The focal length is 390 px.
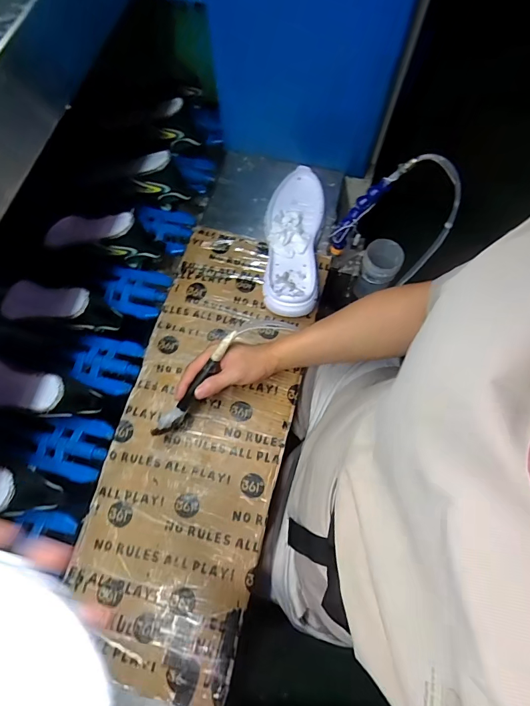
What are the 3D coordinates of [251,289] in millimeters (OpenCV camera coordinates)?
(-23, -107, 653)

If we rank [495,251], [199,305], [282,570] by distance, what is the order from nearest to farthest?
[495,251] → [282,570] → [199,305]

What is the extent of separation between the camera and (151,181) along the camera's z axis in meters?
0.71

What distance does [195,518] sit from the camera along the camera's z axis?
1.733 feet

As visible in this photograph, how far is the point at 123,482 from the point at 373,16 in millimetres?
724

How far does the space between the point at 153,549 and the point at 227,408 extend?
212 millimetres

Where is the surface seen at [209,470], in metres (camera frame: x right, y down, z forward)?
(-0.080, 0.168, 0.552)

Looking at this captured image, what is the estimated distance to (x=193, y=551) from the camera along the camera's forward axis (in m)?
0.52

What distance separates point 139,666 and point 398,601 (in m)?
0.39

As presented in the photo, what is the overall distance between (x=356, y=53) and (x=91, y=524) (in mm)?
822

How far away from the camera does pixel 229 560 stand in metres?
0.51

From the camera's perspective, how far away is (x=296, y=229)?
0.66m

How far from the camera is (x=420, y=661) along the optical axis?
23.7cm

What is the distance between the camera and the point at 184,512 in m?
0.53

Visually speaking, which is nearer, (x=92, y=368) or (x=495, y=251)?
(x=495, y=251)

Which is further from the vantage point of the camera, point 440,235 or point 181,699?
point 440,235

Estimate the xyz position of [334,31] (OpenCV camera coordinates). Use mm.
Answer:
(103, -479, 573)

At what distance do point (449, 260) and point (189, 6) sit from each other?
2.309ft

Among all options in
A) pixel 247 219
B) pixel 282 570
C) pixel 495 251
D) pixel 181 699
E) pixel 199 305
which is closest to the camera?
pixel 495 251

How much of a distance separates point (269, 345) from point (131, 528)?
0.31m

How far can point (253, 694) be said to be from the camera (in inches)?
25.78

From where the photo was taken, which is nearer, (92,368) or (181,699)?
(181,699)

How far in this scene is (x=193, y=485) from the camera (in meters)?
0.54
